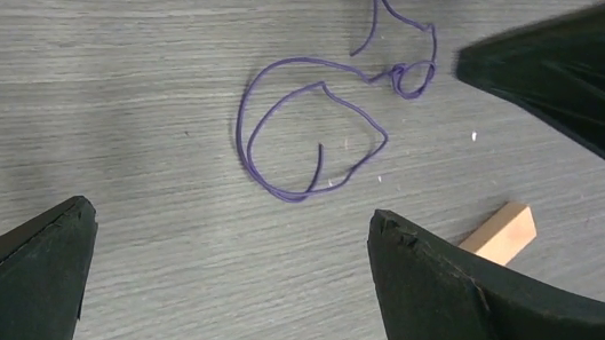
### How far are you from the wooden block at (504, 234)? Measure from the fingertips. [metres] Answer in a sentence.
The gap between the jaw tips and the wooden block at (504, 234) is about 0.239 metres.

